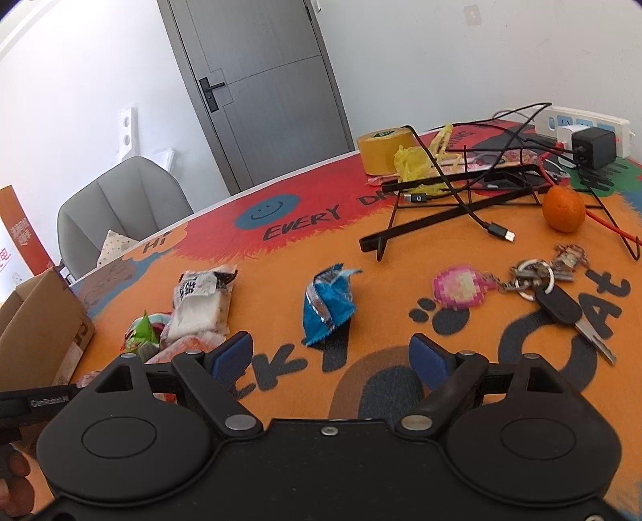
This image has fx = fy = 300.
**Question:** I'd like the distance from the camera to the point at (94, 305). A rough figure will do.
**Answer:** ~35 cm.

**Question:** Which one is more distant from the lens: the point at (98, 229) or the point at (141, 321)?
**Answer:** The point at (98, 229).

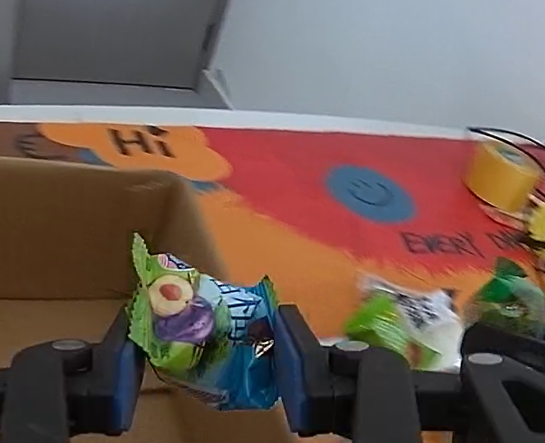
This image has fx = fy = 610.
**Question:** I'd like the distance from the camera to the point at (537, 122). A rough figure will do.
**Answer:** ~105 cm.

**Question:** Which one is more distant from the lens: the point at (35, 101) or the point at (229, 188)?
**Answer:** The point at (35, 101).

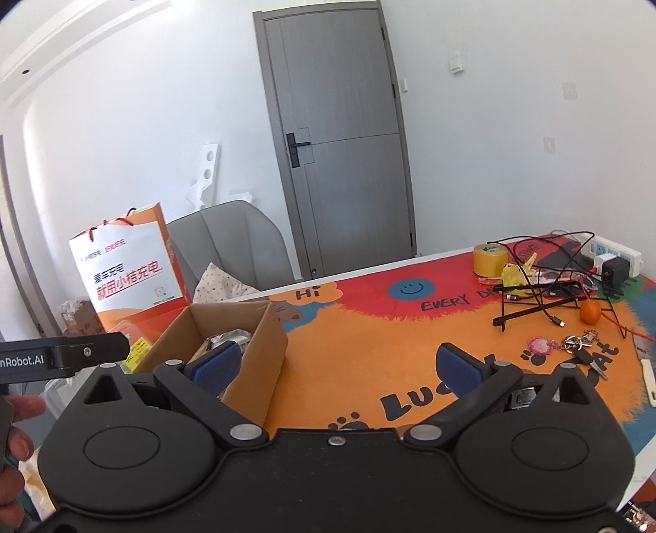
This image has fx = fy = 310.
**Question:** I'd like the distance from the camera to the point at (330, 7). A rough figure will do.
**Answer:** ~152 cm.

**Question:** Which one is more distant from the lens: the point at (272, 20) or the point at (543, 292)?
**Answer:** The point at (272, 20).

